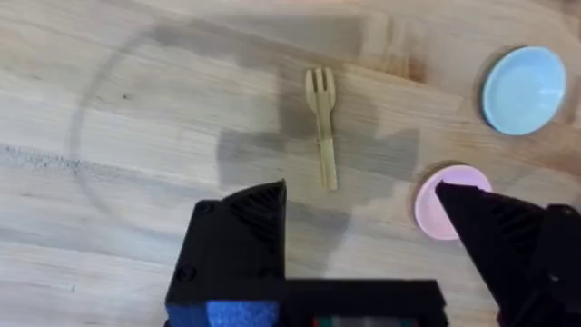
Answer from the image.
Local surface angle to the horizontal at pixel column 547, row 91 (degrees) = 21
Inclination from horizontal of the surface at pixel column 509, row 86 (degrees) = 1
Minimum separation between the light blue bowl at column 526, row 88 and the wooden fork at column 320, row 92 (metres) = 0.135
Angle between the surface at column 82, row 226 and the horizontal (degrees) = 0
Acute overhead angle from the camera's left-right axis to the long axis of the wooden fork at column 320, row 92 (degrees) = 87
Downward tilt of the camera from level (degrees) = 73
